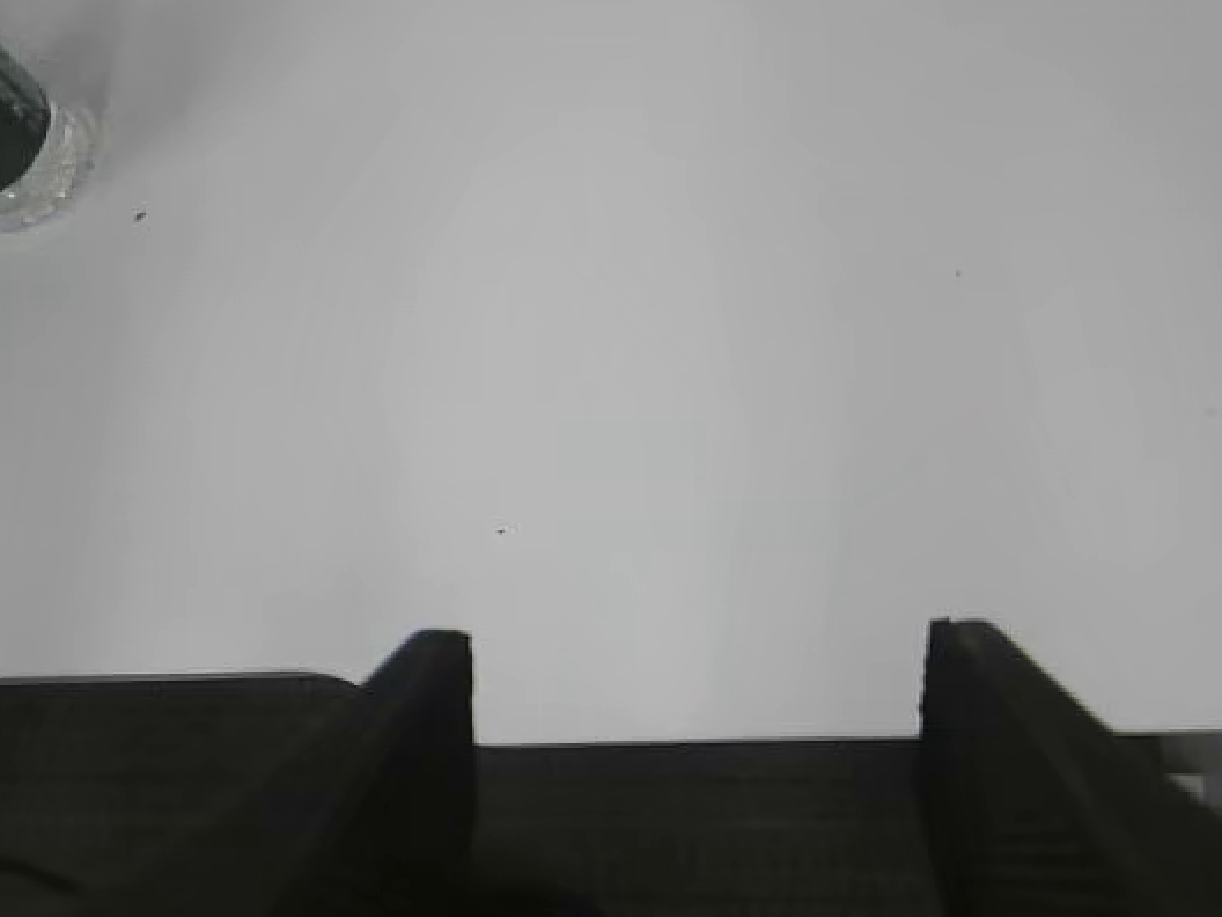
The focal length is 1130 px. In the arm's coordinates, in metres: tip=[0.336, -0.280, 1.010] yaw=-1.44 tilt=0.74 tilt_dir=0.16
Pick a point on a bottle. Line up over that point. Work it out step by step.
Bottle: at (28, 144)
Going straight down, the gripper lands at: (713, 790)
Gap right in the picture ≈ -0.222 m
Gap up in the picture ≈ 0.208 m
Picture right, in the arm's axes = (cos(yaw), sin(yaw)) = (cos(-1.44), sin(-1.44)) = (0.130, -0.991)
Picture up, in the arm's axes = (-sin(yaw), cos(yaw)) = (0.991, 0.130)
Move = gap right * picture right + gap up * picture up = -0.222 * (0.130, -0.991) + 0.208 * (0.991, 0.130) = (0.177, 0.247) m
Goal = tip + move = (0.336, -0.280) + (0.177, 0.247) = (0.513, -0.033) m
Length of the move = sqrt(0.177^2 + 0.247^2) = 0.304 m
Lined up before the move (within 0.02 m)? 0.304 >= 0.02, so no
